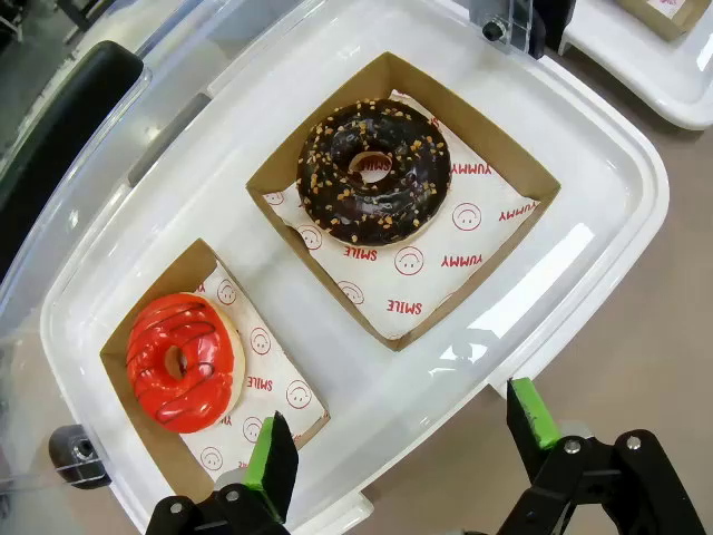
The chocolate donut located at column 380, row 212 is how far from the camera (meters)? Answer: It's 0.22 m away.
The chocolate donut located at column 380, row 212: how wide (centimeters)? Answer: About 9 cm.
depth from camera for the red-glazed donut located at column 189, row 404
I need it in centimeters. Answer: Somewhere near 23 cm.
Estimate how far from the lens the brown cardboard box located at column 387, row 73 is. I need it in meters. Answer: It's roughly 0.24 m from the lens.
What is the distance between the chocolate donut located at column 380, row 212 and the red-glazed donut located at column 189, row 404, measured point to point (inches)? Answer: That's roughly 7 in.
